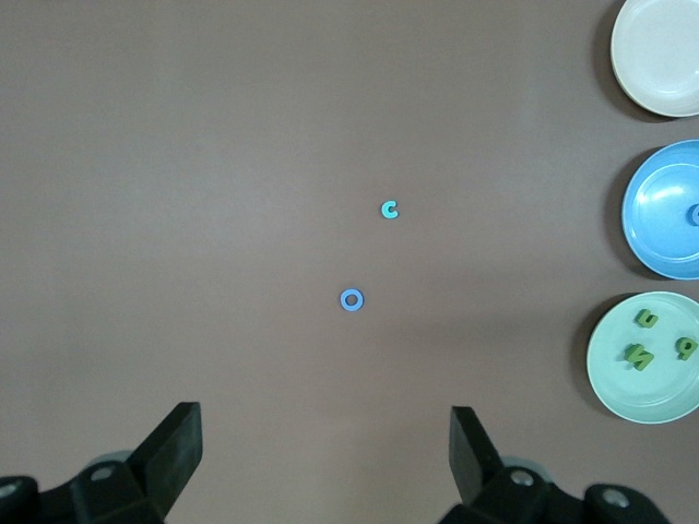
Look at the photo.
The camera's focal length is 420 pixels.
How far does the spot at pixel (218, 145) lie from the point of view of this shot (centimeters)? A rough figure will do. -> Approximately 61 centimeters.
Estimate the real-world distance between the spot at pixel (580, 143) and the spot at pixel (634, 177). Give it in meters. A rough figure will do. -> approx 0.09 meters
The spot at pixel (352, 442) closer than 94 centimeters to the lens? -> yes
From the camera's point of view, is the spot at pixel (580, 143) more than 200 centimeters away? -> no
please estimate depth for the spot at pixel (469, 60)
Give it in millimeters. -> Approximately 604 millimeters.
